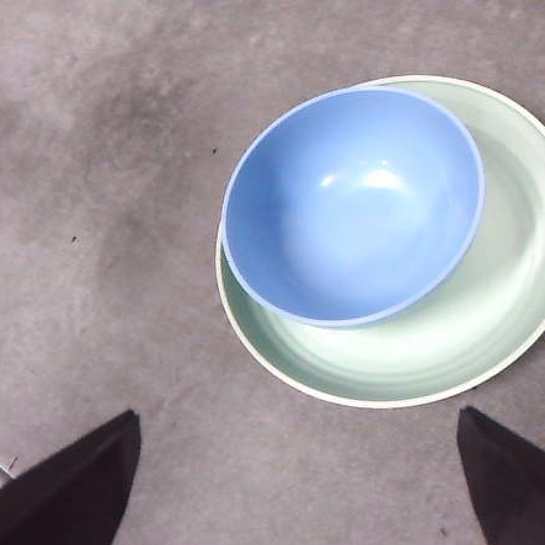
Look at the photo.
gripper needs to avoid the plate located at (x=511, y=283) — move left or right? left
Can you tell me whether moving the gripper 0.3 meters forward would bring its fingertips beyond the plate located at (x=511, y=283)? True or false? true
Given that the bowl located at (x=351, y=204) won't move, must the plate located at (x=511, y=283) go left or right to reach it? left
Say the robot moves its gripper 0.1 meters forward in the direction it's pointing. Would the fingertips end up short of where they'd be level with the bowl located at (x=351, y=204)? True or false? true
